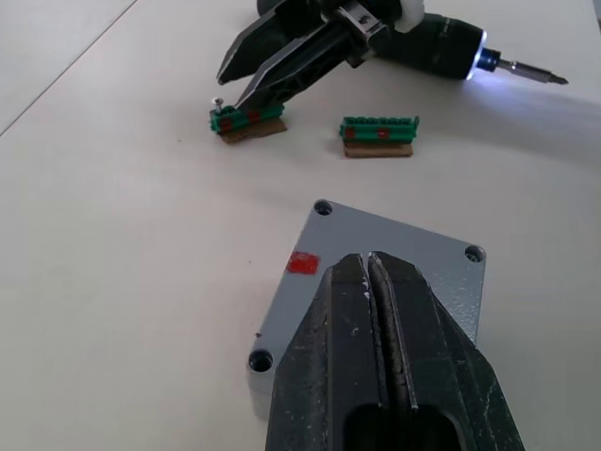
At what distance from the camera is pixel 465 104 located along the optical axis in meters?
0.298

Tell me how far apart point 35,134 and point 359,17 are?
0.631ft

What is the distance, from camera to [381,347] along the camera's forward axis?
65mm

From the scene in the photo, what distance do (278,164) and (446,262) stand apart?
0.405 feet

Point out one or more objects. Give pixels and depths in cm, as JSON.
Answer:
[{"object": "lid", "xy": [345, 236], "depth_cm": 17.1}]

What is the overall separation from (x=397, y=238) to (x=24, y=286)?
16.4 cm

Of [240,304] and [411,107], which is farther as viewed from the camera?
[411,107]

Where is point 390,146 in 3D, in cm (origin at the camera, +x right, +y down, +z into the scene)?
(5.3, -4.7, 26.4)

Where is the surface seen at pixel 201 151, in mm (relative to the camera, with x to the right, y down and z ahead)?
(-56, -42, 260)

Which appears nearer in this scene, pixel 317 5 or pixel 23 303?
pixel 23 303

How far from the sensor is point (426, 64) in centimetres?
30.5

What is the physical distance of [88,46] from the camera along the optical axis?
1.033ft

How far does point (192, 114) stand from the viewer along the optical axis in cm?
27.6

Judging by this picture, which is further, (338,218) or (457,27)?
(457,27)

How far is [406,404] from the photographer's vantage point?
0.185ft

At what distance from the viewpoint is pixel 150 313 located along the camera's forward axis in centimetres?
19.5

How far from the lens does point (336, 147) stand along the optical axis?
0.266m

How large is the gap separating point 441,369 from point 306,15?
256 mm
